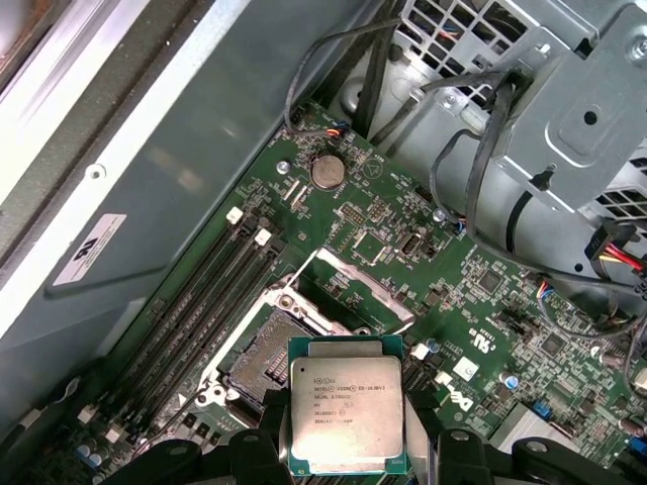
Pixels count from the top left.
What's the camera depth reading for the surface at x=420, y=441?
4.8 in
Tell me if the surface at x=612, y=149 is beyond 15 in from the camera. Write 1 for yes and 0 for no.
0
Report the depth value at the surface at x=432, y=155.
10.3 in
